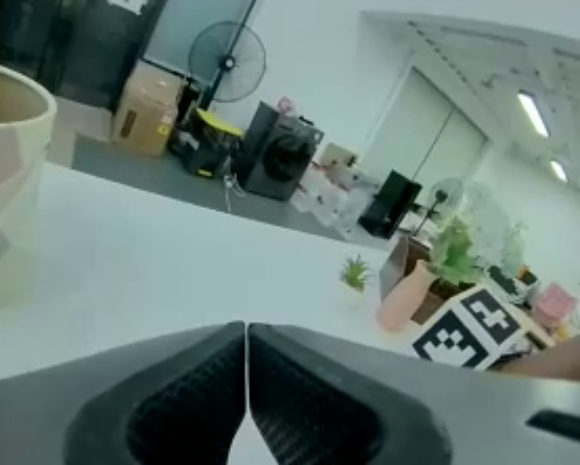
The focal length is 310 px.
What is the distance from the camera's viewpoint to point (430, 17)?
8.520 feet

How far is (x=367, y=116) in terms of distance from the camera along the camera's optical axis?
13.673 ft

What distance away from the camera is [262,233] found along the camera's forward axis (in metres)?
0.664

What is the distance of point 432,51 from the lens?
4.006m

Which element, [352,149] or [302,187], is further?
[352,149]

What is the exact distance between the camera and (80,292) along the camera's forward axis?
0.304m

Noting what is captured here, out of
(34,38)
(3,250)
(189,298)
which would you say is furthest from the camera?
(34,38)

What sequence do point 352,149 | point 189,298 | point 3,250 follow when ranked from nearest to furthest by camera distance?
1. point 3,250
2. point 189,298
3. point 352,149

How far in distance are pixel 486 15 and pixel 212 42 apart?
2.619m

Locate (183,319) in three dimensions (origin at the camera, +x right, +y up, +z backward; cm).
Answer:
(-12.3, -10.6, -36.2)

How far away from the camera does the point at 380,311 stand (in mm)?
596

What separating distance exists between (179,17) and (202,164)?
1.632 metres

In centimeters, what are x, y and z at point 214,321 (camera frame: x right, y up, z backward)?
(-9.1, -11.3, -38.9)

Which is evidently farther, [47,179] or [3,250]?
[47,179]

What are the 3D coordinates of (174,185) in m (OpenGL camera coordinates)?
(-0.909, 0.360, -2.373)

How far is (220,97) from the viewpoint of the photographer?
302.7 cm

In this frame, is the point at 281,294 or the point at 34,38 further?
the point at 34,38

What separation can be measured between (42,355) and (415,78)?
5096 millimetres

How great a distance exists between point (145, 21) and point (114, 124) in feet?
3.872

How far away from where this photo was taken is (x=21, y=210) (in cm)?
19.3

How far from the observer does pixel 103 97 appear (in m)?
2.739

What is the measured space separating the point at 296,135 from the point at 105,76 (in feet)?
6.823

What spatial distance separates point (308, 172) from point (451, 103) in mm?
3346
